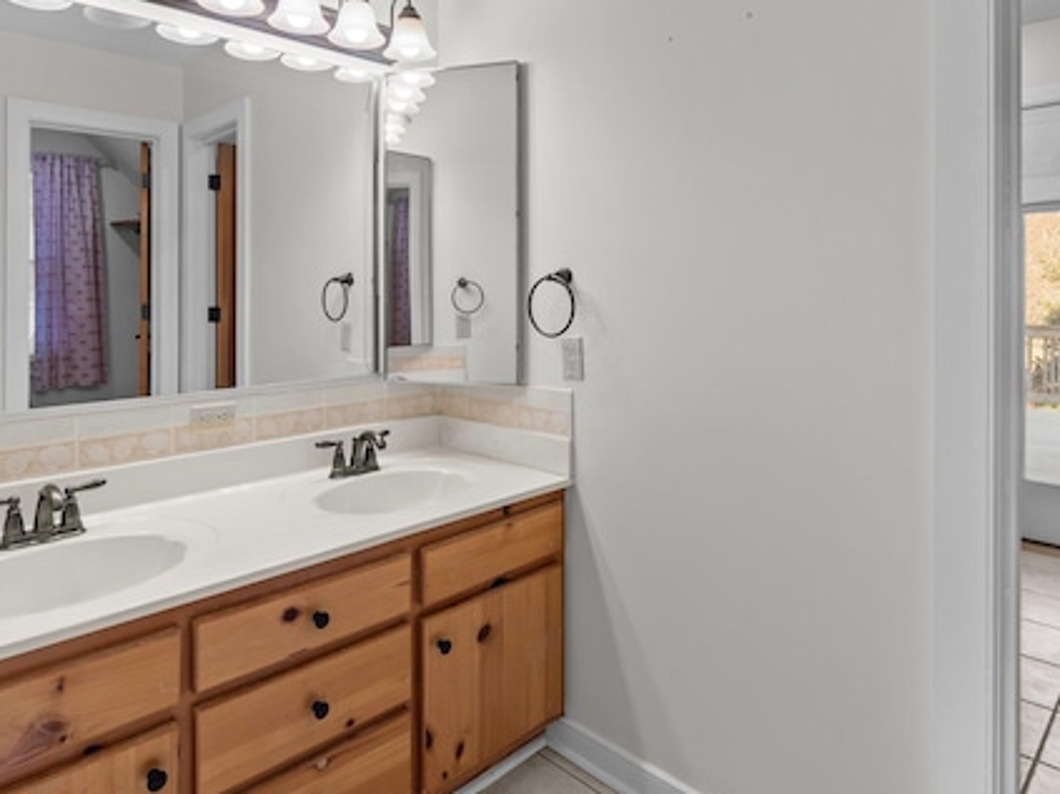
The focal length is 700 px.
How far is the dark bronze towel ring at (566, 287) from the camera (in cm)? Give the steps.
Endpoints: (553, 271), (553, 339)
Physical span ≈ 19.4 cm
Span in the image = 339 - 271 = 68 px
Distance from the camera = focal length × physical span / span in the image = 700 × 19.4 / 68 = 199.7 cm
